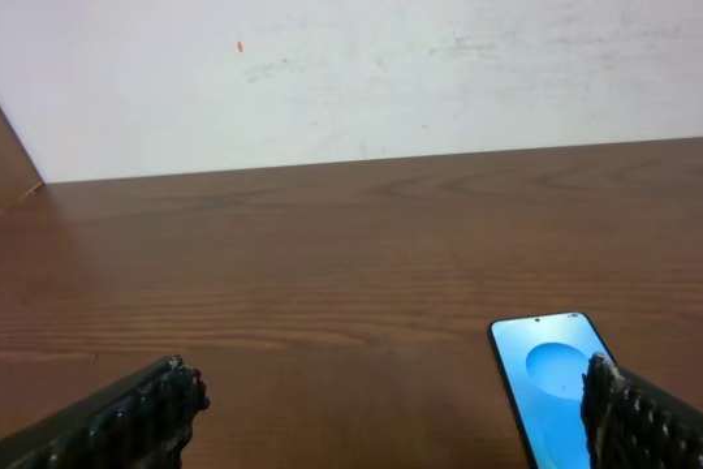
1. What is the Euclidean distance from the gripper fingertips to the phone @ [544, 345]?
roughly 8.9in
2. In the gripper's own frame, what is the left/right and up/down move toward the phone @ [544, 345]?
4.1in to the right; 4.9in down
